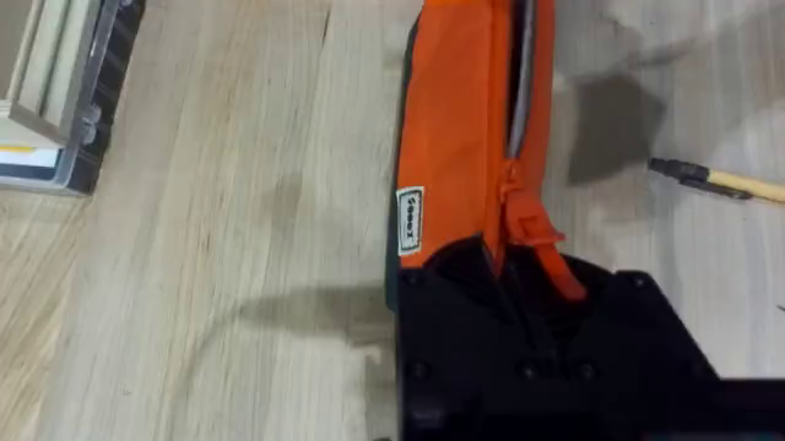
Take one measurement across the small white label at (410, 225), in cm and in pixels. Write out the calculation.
Physical size ≈ 3.3 cm
Opposite edges: (410, 188), (410, 254)
Size in the image = 254 − 188 = 66 px
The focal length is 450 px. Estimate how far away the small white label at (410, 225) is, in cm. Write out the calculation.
Distance = focal length × physical size / size in the image = 450 × 3.3 / 66 = 22.5 cm
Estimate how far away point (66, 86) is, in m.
0.271
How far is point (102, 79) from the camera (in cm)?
30.1
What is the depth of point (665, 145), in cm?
30.7
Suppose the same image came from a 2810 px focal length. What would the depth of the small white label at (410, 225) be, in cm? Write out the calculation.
Distance = focal length × physical size / size in the image = 2810 × 3.3 / 66 = 140.5 cm
